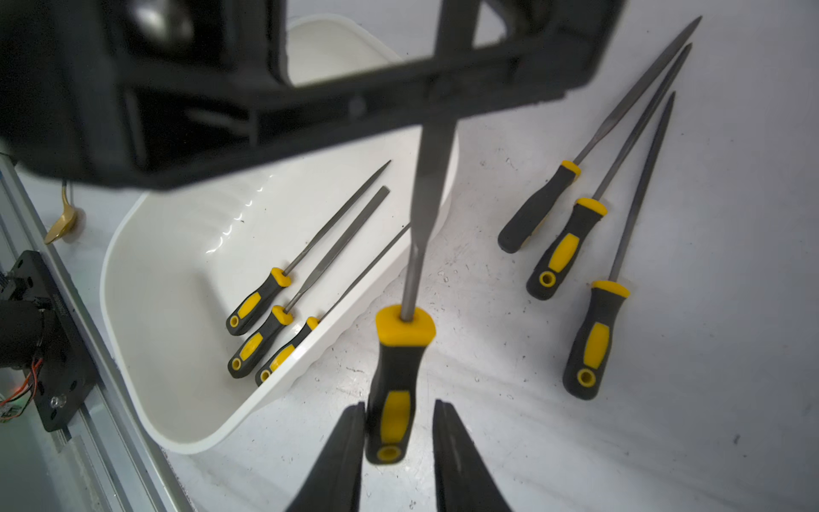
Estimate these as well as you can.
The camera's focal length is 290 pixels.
Aligning the claw with the file at <399, 355> in the end effector's frame takes 0.0 in left and 1.1 in up.
The off-center distance of the box at <168, 288> from the gripper centerline is 7.7 in left.
The along-axis distance from the fingertips to the box at <168, 288> works out to 5.4 in.
In camera coordinates, the file at <399, 355> has a depth of 3.2 in.
